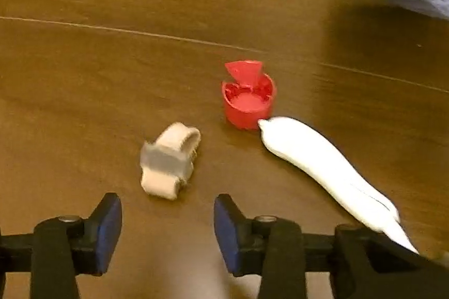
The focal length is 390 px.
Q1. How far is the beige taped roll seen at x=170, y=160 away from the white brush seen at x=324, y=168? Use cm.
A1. It's about 9.1 cm.

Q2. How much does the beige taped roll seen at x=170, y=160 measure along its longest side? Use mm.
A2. 44 mm or so.

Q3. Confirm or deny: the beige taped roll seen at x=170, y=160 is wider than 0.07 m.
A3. no

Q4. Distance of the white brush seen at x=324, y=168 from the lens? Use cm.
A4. 21.9 cm or so.

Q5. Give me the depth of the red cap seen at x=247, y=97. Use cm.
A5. Close to 24.1 cm.

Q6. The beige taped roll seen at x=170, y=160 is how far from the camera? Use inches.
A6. About 8.5 in.

